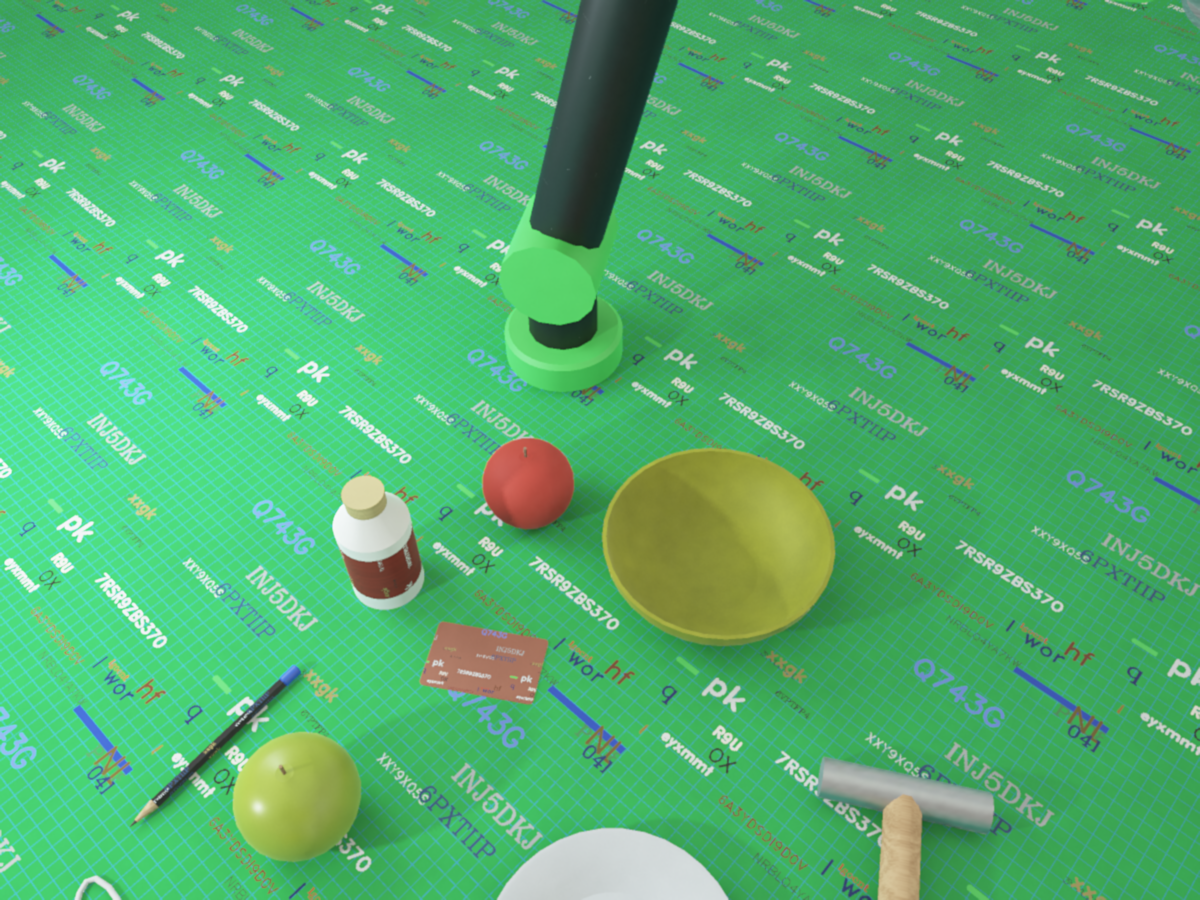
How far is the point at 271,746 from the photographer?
25.91 inches

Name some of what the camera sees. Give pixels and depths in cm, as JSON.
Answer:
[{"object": "card", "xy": [484, 662], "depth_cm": 76.9}, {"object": "pencil", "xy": [219, 742], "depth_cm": 72.3}]

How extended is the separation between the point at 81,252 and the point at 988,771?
0.99 meters

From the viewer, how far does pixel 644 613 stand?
737mm

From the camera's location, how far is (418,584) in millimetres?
804

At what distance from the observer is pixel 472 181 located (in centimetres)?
115.4

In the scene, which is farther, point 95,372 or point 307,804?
point 95,372

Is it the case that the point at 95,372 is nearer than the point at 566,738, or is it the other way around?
the point at 566,738

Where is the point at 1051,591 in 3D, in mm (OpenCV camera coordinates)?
(353, 111, 806)

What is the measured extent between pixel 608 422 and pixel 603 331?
3.46 inches

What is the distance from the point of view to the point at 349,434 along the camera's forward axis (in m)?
0.92

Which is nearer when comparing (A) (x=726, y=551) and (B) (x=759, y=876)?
(B) (x=759, y=876)

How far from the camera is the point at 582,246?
2.763 feet

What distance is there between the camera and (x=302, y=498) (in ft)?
2.85

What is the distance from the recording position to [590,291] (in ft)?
2.79

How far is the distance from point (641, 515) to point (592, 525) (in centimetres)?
4.5

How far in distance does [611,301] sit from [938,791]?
1.808ft

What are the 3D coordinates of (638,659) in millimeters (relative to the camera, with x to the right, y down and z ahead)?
(29, 157, 771)
